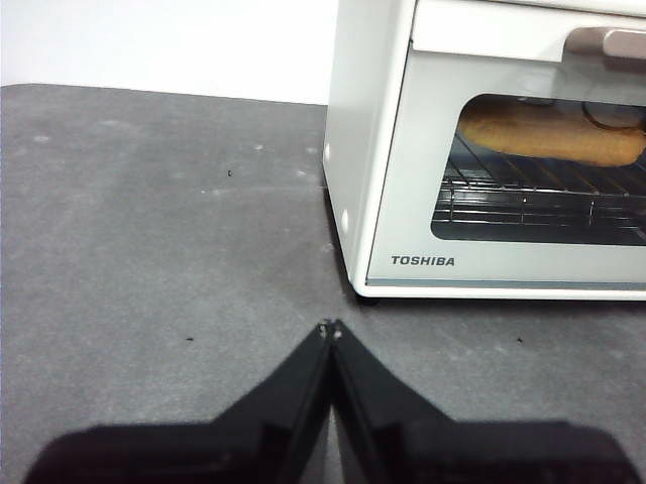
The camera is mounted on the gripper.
> How far are the oven at (399, 182) and the table at (152, 232) from each other, in inches? Tell me briefly.
Approximately 9 in.
> Depth of the table at (152, 232) from the viewer, in inches? Tell me briefly.
Roughly 15 in from the viewpoint.
> Along the viewing direction, how far away is the surface at (50, 469), in inches? Tell me briefly.
Estimated at 2 in.
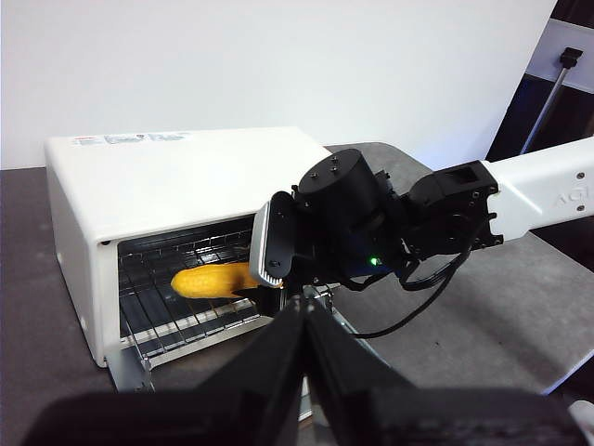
> How far are the surface at (217, 66) and the oven at (186, 177) from each other, in inches? Tell me briefly.
Approximately 19 in.
> Depth of the surface at (248, 284) from the viewer, in inches? Tell me briefly.
Roughly 16 in from the viewpoint.
> Along the viewing direction, how far away is the surface at (264, 122), in inches? Tell me briefly.
Estimated at 40 in.
